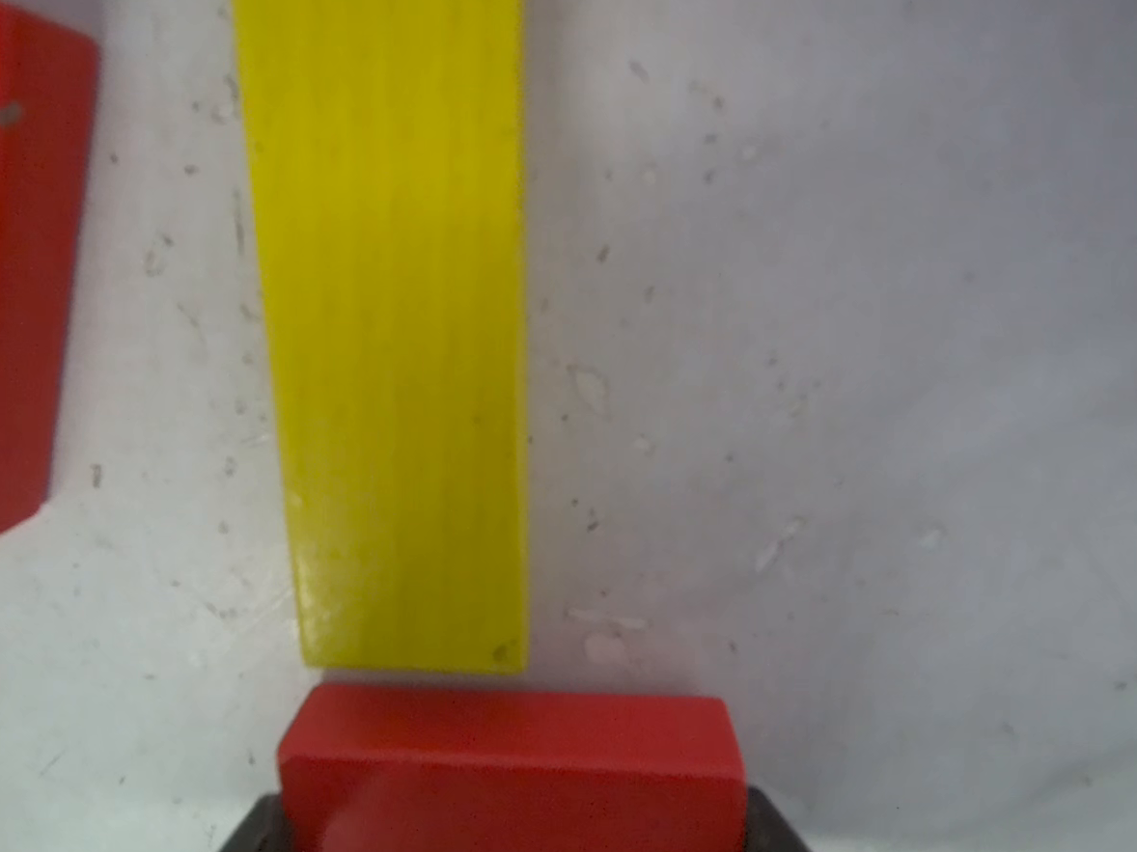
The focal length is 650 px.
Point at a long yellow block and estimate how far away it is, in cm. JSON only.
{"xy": [394, 275], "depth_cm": 7.0}
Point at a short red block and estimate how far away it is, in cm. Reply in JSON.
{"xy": [511, 834], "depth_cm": 8.6}
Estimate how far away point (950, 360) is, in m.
0.082
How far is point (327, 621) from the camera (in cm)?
8.1
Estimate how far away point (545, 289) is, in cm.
8.3
